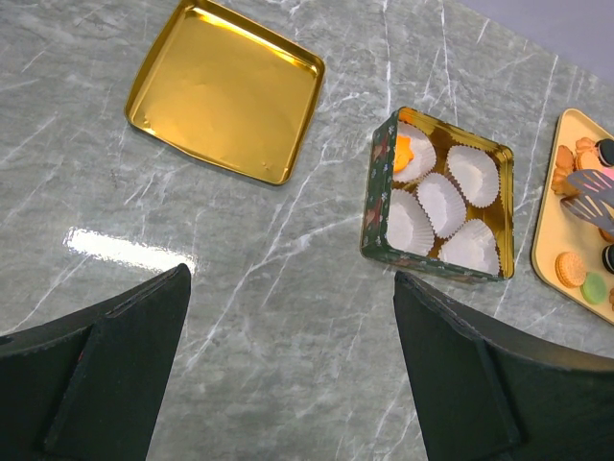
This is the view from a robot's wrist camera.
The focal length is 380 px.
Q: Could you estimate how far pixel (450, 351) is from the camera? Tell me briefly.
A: 9.2 centimetres, roughly.
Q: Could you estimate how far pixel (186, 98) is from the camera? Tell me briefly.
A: 39.1 centimetres, roughly.
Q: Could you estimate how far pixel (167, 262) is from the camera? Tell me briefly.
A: 35.0 centimetres, roughly.
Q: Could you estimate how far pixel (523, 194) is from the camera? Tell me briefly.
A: 53.1 centimetres, roughly.
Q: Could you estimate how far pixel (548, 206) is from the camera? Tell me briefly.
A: 54.0 centimetres, roughly.
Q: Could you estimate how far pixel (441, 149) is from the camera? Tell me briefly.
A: 46.5 centimetres, roughly.
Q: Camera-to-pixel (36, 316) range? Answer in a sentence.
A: Pixel (36, 316) sits about 30.6 centimetres away.
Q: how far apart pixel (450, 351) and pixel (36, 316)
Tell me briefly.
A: Just about 33.7 centimetres.
